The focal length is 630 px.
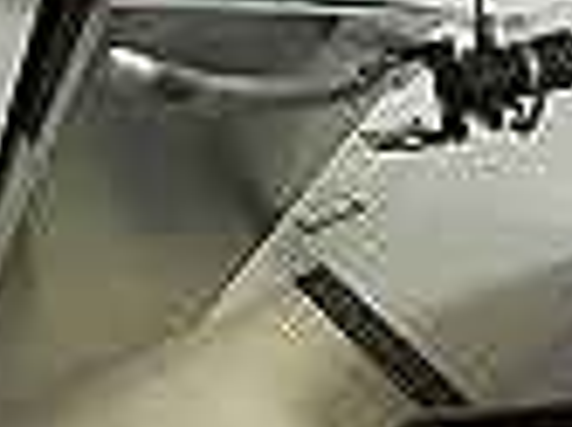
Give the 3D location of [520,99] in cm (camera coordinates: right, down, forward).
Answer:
(25.5, -12.6, 74.4)

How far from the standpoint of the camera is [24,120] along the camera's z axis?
0.468 meters

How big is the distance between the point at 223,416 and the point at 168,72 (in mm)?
983

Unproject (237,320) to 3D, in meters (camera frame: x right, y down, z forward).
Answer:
(-0.122, 0.264, 1.536)

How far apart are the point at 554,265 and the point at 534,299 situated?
9.1 cm

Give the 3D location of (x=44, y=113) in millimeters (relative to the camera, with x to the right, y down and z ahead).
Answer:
(-185, -77, 459)

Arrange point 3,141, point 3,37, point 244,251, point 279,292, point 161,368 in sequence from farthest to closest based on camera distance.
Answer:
point 279,292 → point 161,368 → point 244,251 → point 3,141 → point 3,37

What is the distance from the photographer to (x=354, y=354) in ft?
5.519

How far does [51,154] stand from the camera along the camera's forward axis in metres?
0.488

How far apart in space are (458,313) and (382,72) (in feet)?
2.929

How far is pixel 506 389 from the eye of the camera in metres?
1.527

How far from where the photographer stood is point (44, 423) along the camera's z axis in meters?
1.059

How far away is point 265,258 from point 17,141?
2.653 ft

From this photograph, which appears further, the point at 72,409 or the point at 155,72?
the point at 72,409

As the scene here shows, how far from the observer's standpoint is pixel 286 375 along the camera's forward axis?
1489 millimetres

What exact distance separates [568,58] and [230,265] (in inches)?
23.42

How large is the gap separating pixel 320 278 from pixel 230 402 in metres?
0.484

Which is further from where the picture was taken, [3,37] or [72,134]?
[72,134]

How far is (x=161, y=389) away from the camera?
4.136 ft

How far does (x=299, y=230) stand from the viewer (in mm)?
1264

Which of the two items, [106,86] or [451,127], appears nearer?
[106,86]

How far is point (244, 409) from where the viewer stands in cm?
134.0

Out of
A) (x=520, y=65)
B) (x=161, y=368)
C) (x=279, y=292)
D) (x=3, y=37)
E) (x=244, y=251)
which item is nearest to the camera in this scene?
(x=3, y=37)
